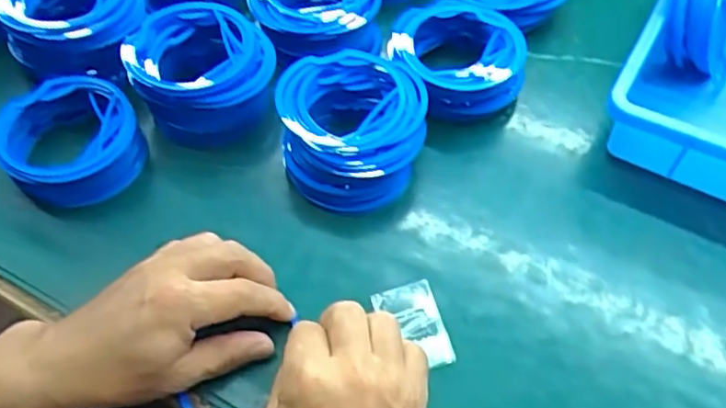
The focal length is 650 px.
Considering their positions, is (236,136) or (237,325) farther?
(236,136)

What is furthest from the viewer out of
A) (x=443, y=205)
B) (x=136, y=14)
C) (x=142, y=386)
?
(x=136, y=14)

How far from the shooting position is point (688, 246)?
463 millimetres

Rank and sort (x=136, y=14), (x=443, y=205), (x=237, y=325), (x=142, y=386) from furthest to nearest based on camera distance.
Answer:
(x=136, y=14) > (x=443, y=205) > (x=237, y=325) > (x=142, y=386)

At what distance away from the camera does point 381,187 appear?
47.1cm

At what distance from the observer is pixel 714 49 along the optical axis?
0.550 metres

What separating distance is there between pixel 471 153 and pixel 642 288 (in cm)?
16.5

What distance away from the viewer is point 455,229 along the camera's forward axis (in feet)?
1.507

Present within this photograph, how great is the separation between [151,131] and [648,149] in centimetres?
37.8

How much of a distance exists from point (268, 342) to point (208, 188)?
14.5cm

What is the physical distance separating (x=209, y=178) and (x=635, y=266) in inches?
12.51

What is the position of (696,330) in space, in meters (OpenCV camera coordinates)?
(0.218, 0.083, 0.421)

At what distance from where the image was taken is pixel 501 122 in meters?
0.533

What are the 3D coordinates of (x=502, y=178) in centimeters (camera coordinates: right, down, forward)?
(10.7, -1.9, 49.9)

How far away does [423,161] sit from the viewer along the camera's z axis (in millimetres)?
499

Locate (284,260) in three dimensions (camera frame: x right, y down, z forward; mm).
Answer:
(-54, 39, 452)

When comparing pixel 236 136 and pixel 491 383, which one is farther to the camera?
pixel 236 136

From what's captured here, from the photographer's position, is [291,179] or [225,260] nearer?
[225,260]

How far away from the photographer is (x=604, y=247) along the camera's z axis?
0.451 metres

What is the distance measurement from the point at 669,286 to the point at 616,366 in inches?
2.93

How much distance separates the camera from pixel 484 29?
0.547 m

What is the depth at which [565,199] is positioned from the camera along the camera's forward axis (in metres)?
0.485

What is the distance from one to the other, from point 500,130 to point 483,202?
0.265 feet
